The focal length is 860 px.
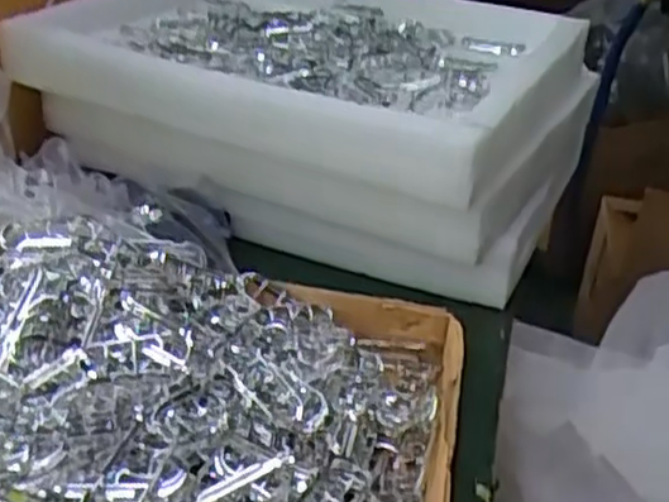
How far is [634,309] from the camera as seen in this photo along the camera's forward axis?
44.46 inches

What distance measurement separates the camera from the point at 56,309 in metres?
0.413

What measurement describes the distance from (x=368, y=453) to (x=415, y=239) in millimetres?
175

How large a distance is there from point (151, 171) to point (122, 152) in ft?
0.081

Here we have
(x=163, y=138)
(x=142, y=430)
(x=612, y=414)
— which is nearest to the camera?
(x=142, y=430)

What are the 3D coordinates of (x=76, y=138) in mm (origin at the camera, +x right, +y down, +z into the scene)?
(-190, -83, 636)

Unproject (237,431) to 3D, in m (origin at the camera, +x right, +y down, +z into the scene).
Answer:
(-0.042, 0.078, 0.374)

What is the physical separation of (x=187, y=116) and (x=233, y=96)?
0.042 metres

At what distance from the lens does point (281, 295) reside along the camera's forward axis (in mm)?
503

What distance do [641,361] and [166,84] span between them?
772mm

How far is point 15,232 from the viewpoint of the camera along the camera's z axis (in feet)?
1.604

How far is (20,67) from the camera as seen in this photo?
0.593 meters

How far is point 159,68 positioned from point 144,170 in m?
0.093

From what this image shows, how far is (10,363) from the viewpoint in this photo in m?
0.375

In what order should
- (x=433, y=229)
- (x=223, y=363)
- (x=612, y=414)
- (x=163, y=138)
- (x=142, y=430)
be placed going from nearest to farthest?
(x=142, y=430) < (x=223, y=363) < (x=433, y=229) < (x=163, y=138) < (x=612, y=414)

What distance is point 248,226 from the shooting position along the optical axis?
0.627 m

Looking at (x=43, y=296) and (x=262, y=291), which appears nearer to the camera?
(x=43, y=296)

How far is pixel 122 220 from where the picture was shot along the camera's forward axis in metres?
0.564

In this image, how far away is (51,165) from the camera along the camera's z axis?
0.599m

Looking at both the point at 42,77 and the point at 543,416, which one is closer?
the point at 42,77

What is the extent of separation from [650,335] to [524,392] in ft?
0.658

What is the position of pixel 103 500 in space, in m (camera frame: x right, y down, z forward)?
(-0.086, 0.093, 0.324)

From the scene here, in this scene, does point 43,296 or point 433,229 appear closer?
point 43,296
